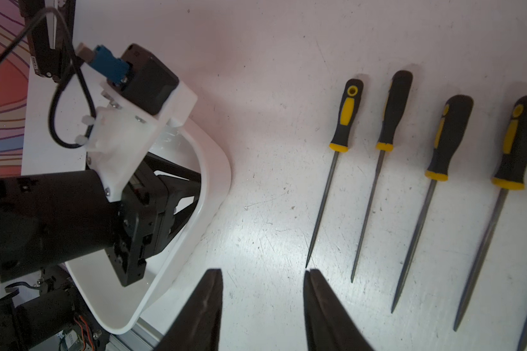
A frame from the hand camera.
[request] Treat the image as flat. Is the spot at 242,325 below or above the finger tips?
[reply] Below.
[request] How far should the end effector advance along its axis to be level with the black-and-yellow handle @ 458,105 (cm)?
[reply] Around 9.7 cm.
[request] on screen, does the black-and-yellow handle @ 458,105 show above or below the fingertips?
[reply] Above.
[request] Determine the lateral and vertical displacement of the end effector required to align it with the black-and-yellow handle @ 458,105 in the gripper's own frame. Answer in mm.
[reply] Right by 141 mm and up by 51 mm.
